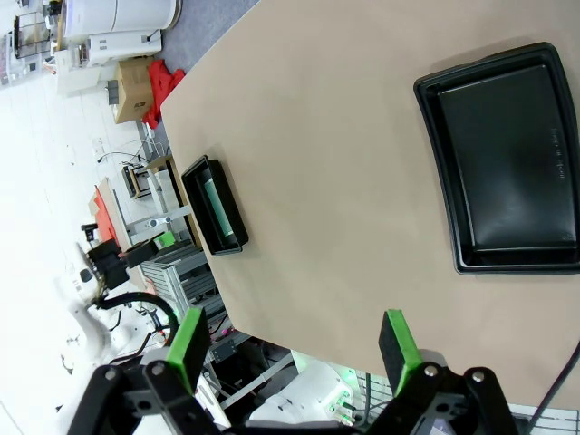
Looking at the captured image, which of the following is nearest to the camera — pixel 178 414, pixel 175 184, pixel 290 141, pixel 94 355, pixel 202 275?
pixel 178 414

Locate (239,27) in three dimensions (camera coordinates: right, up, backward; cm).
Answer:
(-7.8, 30.9, -43.4)

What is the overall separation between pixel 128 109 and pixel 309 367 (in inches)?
102.28

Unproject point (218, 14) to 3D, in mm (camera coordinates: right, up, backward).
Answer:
(-438, 1310, -1668)

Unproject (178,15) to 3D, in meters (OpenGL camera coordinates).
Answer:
(-0.839, 1.580, -1.971)

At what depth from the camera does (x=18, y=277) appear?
2219 mm

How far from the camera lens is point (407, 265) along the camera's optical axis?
0.370 metres

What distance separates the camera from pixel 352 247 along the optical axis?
425mm

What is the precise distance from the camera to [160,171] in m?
2.151

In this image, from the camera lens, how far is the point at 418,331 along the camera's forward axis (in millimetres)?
387

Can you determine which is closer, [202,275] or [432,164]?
[432,164]

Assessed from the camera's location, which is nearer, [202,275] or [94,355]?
[94,355]

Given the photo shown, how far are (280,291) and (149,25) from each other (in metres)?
2.352

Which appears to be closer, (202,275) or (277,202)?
(277,202)

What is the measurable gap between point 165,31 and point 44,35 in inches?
58.02

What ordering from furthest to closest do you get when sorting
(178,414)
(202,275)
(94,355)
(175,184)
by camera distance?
1. (202,275)
2. (175,184)
3. (94,355)
4. (178,414)

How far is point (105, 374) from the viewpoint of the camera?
0.286ft

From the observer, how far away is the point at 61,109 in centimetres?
246.5

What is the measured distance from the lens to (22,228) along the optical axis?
89.14 inches

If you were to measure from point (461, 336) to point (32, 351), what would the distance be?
3441 millimetres

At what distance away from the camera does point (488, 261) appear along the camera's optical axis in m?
0.269

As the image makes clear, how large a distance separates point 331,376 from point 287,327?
0.257 meters

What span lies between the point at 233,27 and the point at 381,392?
0.814 metres
